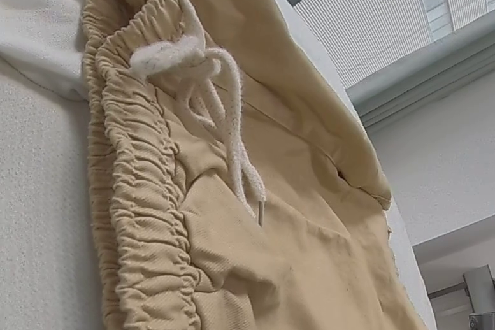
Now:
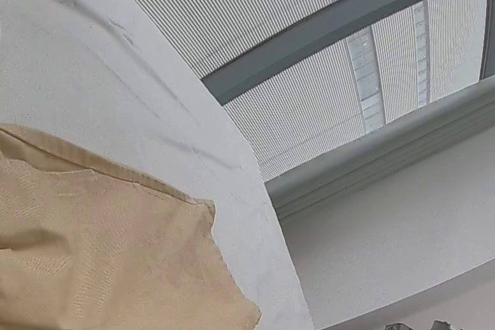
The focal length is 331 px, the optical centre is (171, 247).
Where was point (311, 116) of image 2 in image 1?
[378, 23]
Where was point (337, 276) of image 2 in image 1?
[416, 196]
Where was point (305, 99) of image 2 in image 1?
[370, 3]
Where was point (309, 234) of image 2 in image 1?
[388, 148]
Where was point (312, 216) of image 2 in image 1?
[389, 129]
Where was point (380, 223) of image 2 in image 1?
[458, 138]
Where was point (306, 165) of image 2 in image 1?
[376, 77]
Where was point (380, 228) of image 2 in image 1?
[458, 143]
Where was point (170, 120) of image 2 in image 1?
hidden
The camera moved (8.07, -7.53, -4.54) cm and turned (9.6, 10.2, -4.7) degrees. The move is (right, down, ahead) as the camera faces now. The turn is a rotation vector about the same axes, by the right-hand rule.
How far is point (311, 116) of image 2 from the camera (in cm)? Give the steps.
Match in image 1: (378, 23)
Lens distortion: too large to triangulate
Depth ~ 156.0 cm
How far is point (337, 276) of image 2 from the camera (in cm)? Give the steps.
Match in image 1: (416, 196)
Lens distortion: too large to triangulate
Depth ~ 191.7 cm
